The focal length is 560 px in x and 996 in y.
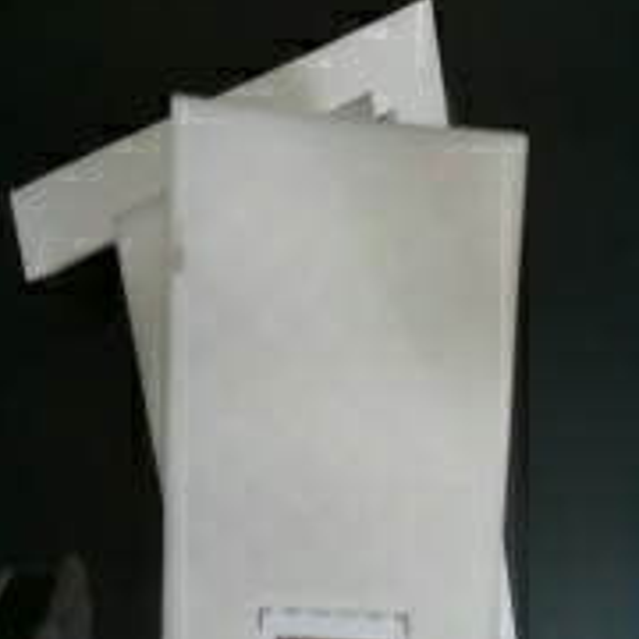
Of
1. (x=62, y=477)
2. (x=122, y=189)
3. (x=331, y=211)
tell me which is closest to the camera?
(x=331, y=211)

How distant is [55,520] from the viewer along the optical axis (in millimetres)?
261

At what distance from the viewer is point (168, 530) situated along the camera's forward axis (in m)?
0.095

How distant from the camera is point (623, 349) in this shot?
26.9cm

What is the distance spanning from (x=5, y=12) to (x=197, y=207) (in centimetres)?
20.3

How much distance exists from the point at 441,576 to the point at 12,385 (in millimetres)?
225

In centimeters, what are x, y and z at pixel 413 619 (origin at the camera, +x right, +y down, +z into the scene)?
(1.6, 2.9, 9.7)

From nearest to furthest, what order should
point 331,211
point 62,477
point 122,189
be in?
point 331,211 < point 122,189 < point 62,477

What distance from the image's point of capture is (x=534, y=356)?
267mm

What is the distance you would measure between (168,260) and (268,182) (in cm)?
1.8

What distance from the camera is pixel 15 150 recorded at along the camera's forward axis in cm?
24.9

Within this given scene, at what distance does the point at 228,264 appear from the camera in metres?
0.092

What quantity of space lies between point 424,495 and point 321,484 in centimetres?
1.8

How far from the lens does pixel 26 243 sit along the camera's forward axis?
224 mm

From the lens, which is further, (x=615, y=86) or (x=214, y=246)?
(x=615, y=86)

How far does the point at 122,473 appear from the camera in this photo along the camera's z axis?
261mm

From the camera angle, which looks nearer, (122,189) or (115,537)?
(122,189)

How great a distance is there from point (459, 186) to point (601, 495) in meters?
0.223

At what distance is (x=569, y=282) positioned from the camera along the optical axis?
0.266 meters

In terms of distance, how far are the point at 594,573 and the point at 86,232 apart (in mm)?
250

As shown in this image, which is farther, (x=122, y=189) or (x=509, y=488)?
(x=509, y=488)

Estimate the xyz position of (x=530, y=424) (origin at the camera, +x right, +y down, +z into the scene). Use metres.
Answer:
(0.102, 0.029, 0.269)

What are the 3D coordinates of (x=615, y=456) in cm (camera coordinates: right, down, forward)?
(14.5, 3.8, 27.2)
